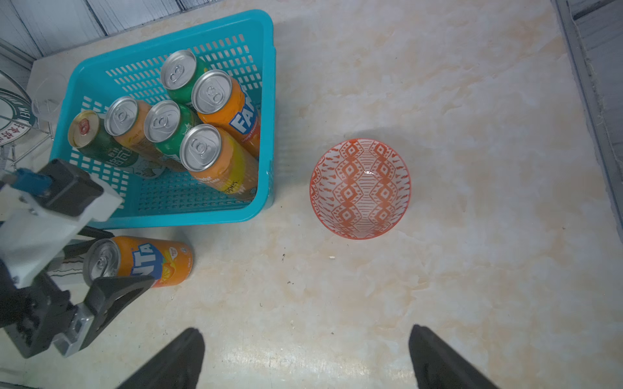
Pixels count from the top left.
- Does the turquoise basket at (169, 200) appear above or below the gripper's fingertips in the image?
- In the image, the turquoise basket at (169, 200) is above the gripper's fingertips.
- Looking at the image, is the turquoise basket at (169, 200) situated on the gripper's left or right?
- Left.
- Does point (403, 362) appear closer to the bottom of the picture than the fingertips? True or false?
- True.
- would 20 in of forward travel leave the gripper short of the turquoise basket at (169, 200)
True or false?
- false
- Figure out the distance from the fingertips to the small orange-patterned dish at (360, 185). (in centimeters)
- About 22.8 cm.
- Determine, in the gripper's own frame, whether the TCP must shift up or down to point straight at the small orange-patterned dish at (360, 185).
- Move the gripper down.
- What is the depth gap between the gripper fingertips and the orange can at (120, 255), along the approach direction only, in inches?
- It's 5.2 in.
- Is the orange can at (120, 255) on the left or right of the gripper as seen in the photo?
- The orange can at (120, 255)? left.
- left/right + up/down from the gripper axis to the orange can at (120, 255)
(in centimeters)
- The in-plane displacement from the gripper axis to the orange can at (120, 255) amounts to 21.4 cm to the left and 6.9 cm down.
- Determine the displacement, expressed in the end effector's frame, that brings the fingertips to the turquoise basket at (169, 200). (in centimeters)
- You'd move 24.8 cm to the left, 7.7 cm down and 28.6 cm forward.
